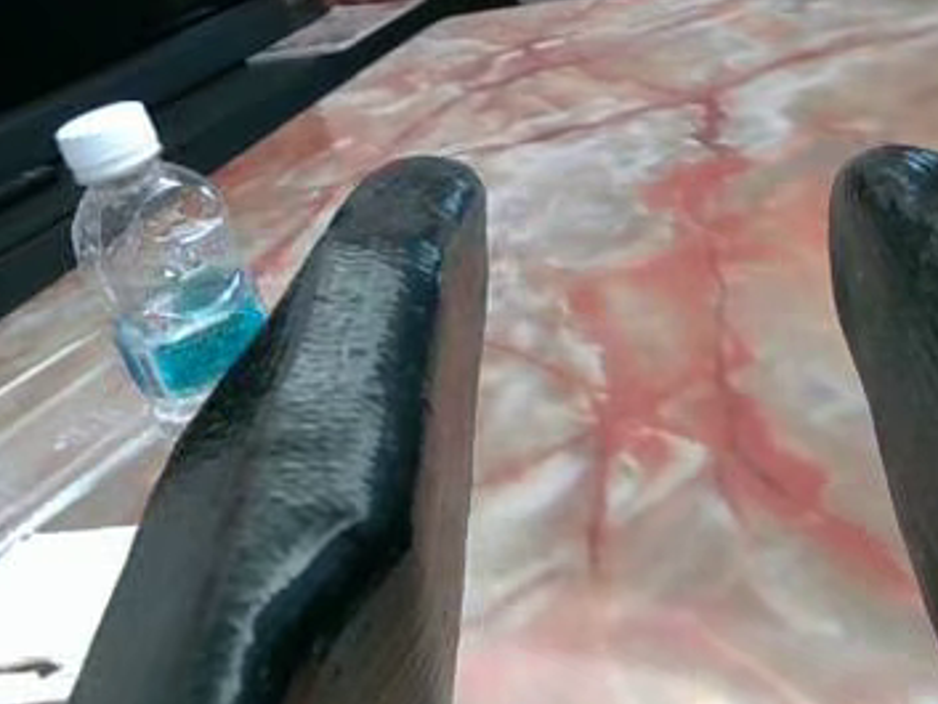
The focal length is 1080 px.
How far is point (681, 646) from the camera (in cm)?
27.6
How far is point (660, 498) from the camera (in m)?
0.329
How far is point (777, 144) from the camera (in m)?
0.549
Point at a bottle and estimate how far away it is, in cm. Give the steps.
Pixel: (150, 229)
Endpoints: (97, 284), (230, 224)
Size in the image = sqrt((230 - 97)^2 + (284 - 224)^2) = 146 px
True size: about 4.8 cm
Depth = focal length * true size / size in the image = 1080 * 4.8 / 146 = 35.5 cm
